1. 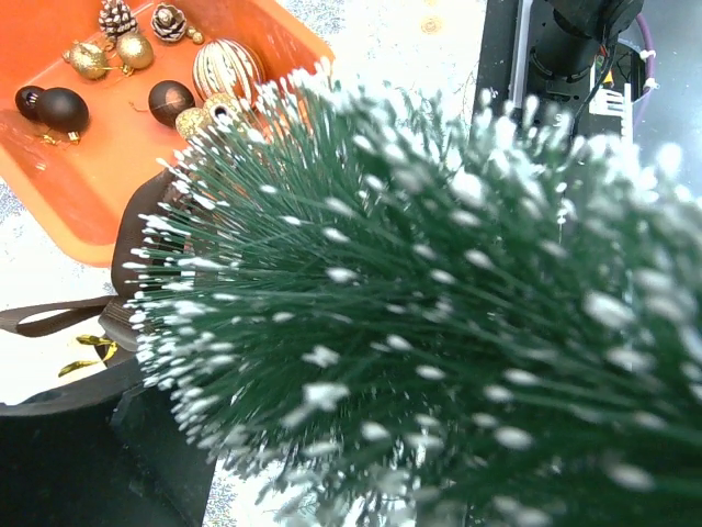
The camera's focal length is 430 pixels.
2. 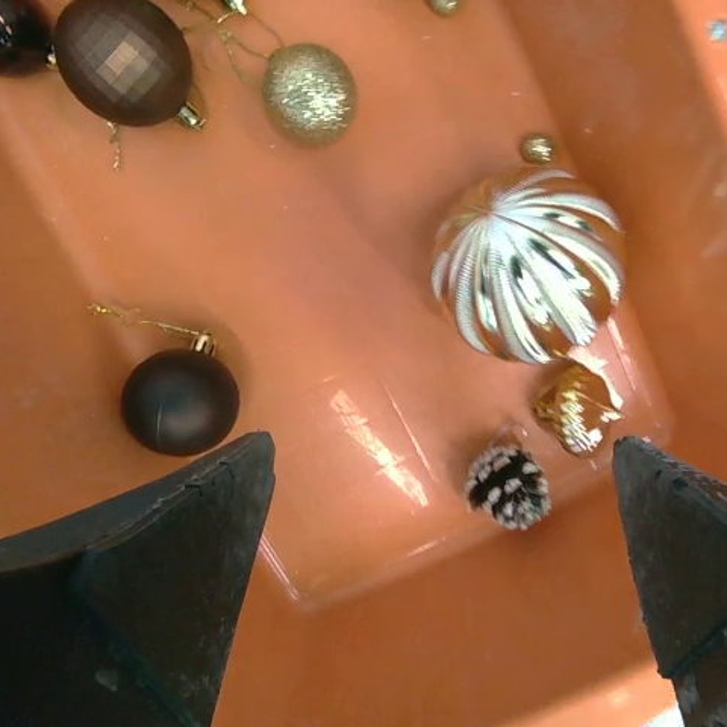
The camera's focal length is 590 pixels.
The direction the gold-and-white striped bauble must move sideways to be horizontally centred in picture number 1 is right.
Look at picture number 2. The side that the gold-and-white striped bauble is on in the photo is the right.
